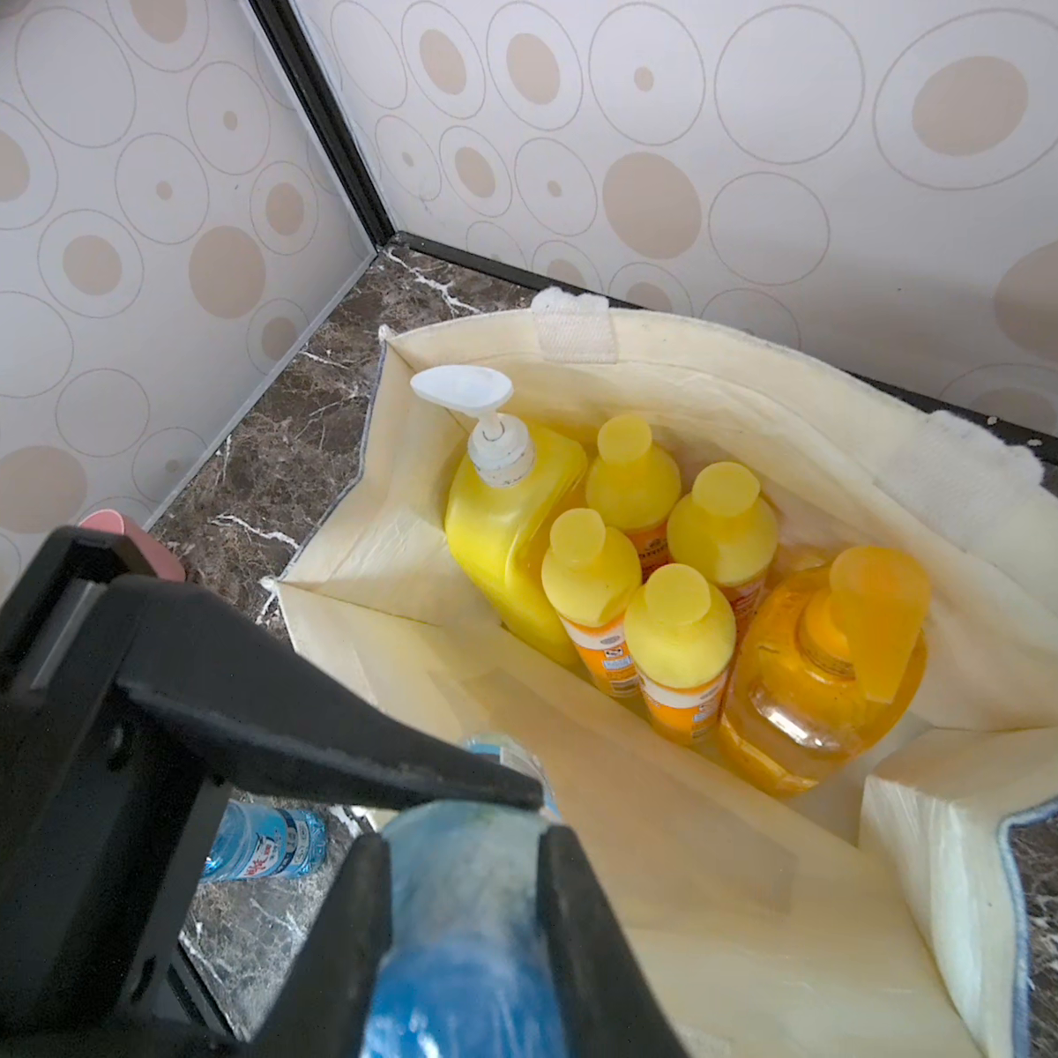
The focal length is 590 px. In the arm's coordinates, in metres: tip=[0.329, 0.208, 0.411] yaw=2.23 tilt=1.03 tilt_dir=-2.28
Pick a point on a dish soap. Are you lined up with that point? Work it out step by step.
Dish soap: at (673, 587)
Where the gripper would land if lowered vertically: (467, 863)
Gap right in the picture ~ 0.046 m
Gap up in the picture ~ 0.108 m
Picture right, in the arm's axes = (cos(yaw), sin(yaw)) = (cos(2.23), sin(2.23)) = (-0.612, 0.790)
Picture up, in the arm's axes = (-sin(yaw), cos(yaw)) = (-0.790, -0.612)
Move = gap right * picture right + gap up * picture up = 0.046 * (-0.612, 0.790) + 0.108 * (-0.790, -0.612) = (-0.113, -0.030) m
New position = tip + move = (0.329, 0.208) + (-0.113, -0.030) = (0.216, 0.178) m
Distance to move = sqrt((-0.113)**2 + (-0.030)**2) = 0.117 m
Lined up (within 0.02 m)? 0.117 >= 0.02, so no
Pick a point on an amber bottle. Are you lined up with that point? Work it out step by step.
Amber bottle: at (810, 677)
Where the gripper would land if lowered vertically: (467, 863)
Gap right in the picture ~ 0.101 m
Gap up in the picture ~ 0.080 m
Picture right, in the arm's axes = (cos(yaw), sin(yaw)) = (cos(2.23), sin(2.23)) = (-0.612, 0.790)
Picture up, in the arm's axes = (-sin(yaw), cos(yaw)) = (-0.790, -0.612)
Move = gap right * picture right + gap up * picture up = 0.101 * (-0.612, 0.790) + 0.080 * (-0.790, -0.612) = (-0.125, 0.031) m
New position = tip + move = (0.329, 0.208) + (-0.125, 0.031) = (0.204, 0.239) m
Distance to move = sqrt((-0.125)**2 + 0.031**2) = 0.129 m
Lined up (within 0.02 m)? 0.129 >= 0.02, so no
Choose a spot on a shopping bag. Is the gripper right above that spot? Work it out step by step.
Shopping bag: at (720, 383)
Where the gripper would land if lowered vertically: (467, 863)
Gap right in the picture ~ 0.081 m
Gap up in the picture ~ 0.189 m
Picture right, in the arm's axes = (cos(yaw), sin(yaw)) = (cos(2.23), sin(2.23)) = (-0.612, 0.790)
Picture up, in the arm's axes = (-sin(yaw), cos(yaw)) = (-0.790, -0.612)
Move = gap right * picture right + gap up * picture up = 0.081 * (-0.612, 0.790) + 0.189 * (-0.790, -0.612) = (-0.199, -0.052) m
New position = tip + move = (0.329, 0.208) + (-0.199, -0.052) = (0.130, 0.156) m
Distance to move = sqrt((-0.199)**2 + (-0.052)**2) = 0.206 m
Lined up (within 0.02 m)? 0.206 >= 0.02, so no
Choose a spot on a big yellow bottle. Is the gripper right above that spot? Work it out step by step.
Big yellow bottle: at (501, 539)
Where the gripper would land if lowered vertically: (467, 863)
Gap right in the picture ~ -0.042 m (measured in the arm's xy plane; from this camera angle, the point appears right of the landing spot)
Gap up in the picture ~ 0.166 m
Picture right, in the arm's axes = (cos(yaw), sin(yaw)) = (cos(2.23), sin(2.23)) = (-0.612, 0.790)
Picture up, in the arm's axes = (-sin(yaw), cos(yaw)) = (-0.790, -0.612)
Move = gap right * picture right + gap up * picture up = -0.042 * (-0.612, 0.790) + 0.166 * (-0.790, -0.612) = (-0.105, -0.135) m
New position = tip + move = (0.329, 0.208) + (-0.105, -0.135) = (0.224, 0.073) m
Distance to move = sqrt((-0.105)**2 + (-0.135)**2) = 0.171 m
Lined up (within 0.02 m)? 0.171 >= 0.02, so no
